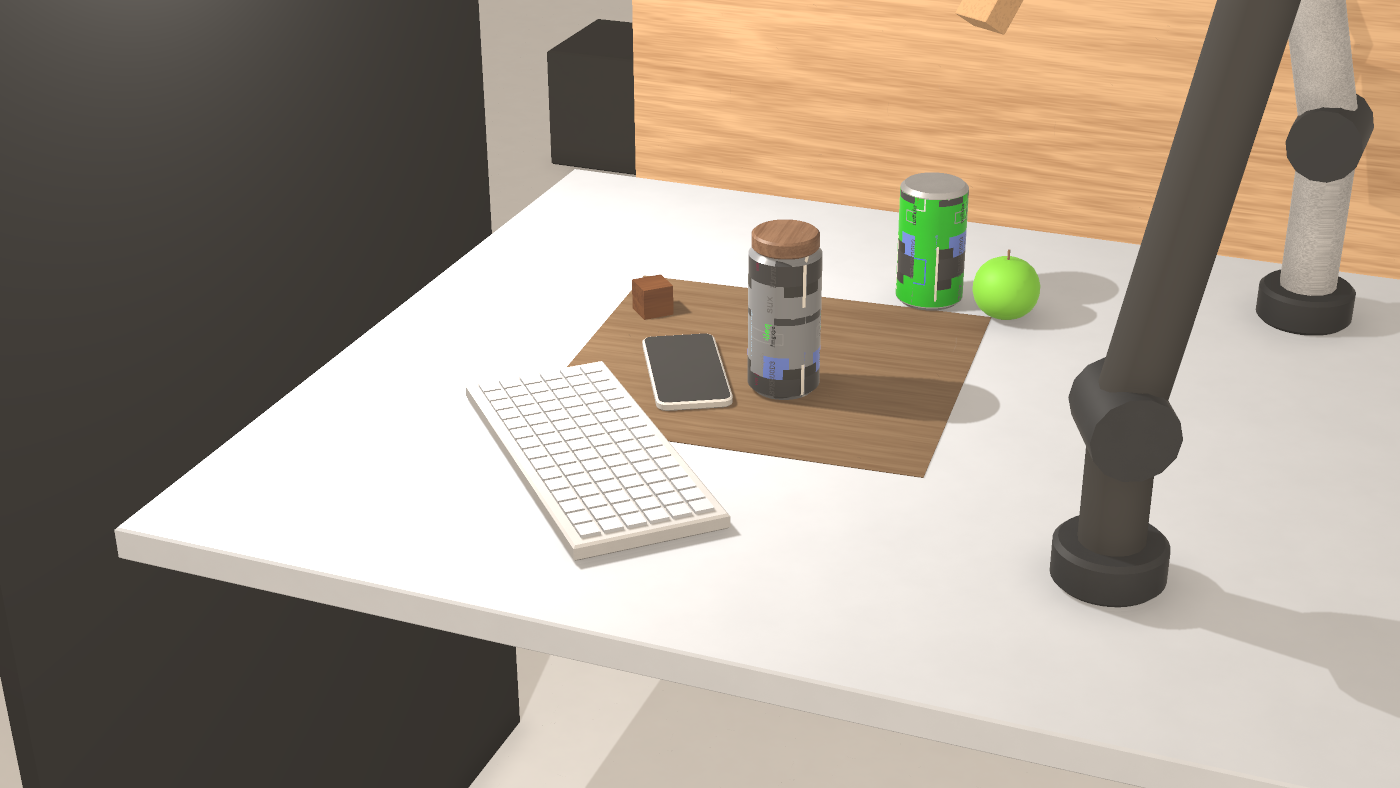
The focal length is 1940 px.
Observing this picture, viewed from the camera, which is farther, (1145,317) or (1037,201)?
(1037,201)

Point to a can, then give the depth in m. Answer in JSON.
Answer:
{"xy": [931, 240], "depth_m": 1.865}

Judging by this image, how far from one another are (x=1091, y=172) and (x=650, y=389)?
75.2 centimetres

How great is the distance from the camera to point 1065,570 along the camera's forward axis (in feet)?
4.71

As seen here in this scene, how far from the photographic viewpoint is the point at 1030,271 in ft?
6.09

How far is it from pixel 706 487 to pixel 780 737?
1.16 metres

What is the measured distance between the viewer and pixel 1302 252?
1832 mm

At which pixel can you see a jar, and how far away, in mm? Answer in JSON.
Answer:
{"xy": [784, 309], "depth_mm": 1686}

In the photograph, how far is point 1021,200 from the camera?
2.30m

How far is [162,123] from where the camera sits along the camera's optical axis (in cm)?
171.0

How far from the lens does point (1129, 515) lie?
4.637 ft

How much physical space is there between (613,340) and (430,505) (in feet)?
1.11

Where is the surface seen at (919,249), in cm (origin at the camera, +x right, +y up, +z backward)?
(21.2, 13.9, -187.3)

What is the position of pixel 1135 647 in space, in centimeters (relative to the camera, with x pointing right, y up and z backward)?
(31.1, -18.1, -138.5)

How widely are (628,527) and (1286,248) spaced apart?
0.74m

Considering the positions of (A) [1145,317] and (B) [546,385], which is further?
(B) [546,385]

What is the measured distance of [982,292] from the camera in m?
1.86

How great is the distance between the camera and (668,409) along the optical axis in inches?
67.42

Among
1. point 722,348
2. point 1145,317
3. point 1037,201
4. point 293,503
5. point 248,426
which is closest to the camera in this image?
point 1145,317
